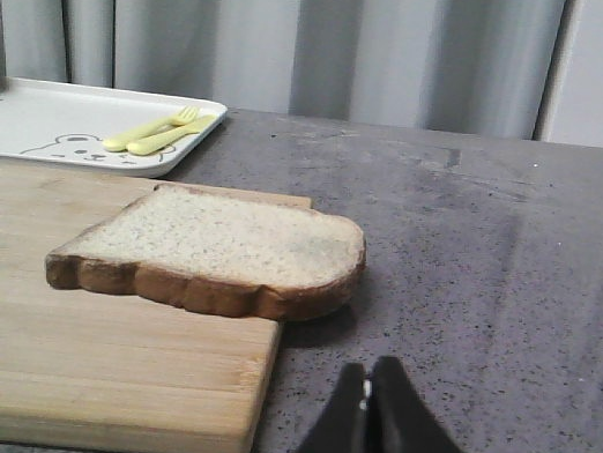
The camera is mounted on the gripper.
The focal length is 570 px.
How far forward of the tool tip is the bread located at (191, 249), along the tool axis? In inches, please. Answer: That'd be 6.6 in.
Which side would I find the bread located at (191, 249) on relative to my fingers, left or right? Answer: From what I can see, left.
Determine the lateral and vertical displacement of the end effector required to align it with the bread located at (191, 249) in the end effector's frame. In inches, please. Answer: Move the gripper 3.6 in to the left and 1.2 in down.
